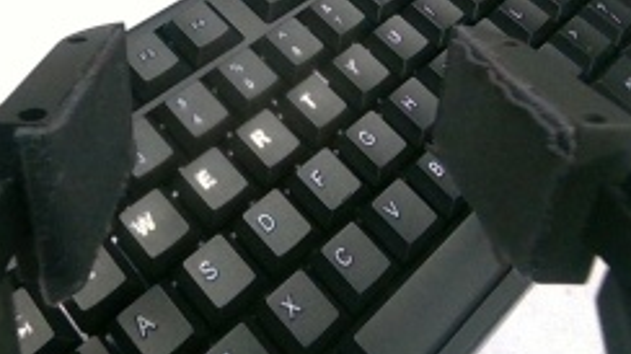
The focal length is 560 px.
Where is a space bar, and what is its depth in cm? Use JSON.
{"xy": [399, 342], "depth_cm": 13.2}
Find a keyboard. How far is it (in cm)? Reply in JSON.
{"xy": [298, 293], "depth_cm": 13.4}
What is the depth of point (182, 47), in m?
0.168
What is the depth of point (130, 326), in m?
0.126
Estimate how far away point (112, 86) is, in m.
0.102
